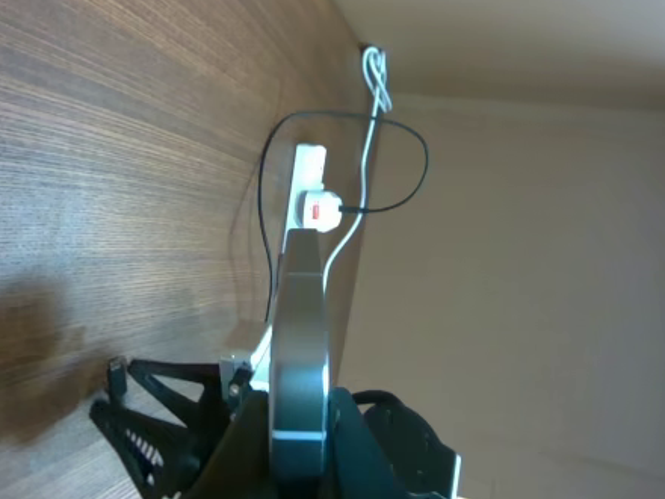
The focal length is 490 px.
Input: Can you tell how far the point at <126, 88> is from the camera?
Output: 0.308 metres.
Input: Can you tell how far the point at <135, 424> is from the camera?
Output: 0.305 metres.
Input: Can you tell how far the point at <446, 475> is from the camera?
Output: 0.283 metres.
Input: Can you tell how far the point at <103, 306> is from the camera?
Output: 0.323 metres.
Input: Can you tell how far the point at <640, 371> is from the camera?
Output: 0.881 metres.
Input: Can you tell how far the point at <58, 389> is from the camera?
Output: 0.298 metres.
